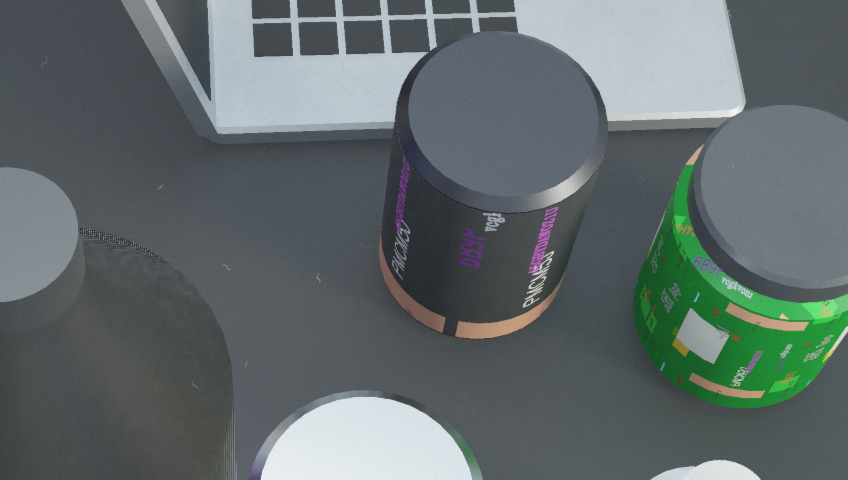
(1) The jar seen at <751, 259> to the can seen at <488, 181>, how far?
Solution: about 9.2 cm
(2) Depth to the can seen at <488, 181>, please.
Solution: about 59.1 cm
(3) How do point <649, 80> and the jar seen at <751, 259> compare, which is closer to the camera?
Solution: the jar seen at <751, 259>
